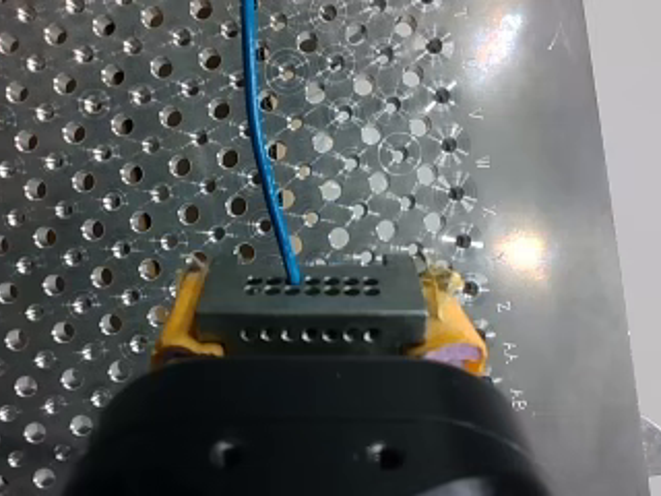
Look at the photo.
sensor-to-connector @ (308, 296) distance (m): 0.117
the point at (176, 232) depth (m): 0.263
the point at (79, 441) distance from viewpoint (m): 0.267
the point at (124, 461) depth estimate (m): 0.072
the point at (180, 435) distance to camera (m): 0.075
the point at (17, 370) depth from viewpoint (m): 0.267
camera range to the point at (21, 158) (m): 0.260
